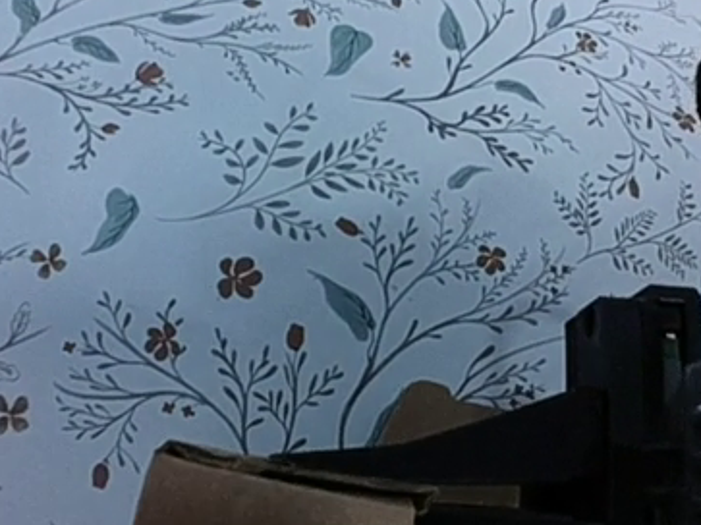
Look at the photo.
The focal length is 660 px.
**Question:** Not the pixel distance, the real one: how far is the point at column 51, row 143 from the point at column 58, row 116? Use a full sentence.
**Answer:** As the crow flies, the point at column 51, row 143 to the point at column 58, row 116 is 1.2cm.

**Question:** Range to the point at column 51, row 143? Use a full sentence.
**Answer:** The depth of the point at column 51, row 143 is 22.9cm.

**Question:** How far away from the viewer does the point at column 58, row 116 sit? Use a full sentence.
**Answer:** The camera's distance to the point at column 58, row 116 comes out to 23.4cm.

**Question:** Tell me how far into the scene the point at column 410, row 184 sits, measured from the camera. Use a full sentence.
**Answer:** The camera's distance to the point at column 410, row 184 comes out to 27.1cm.

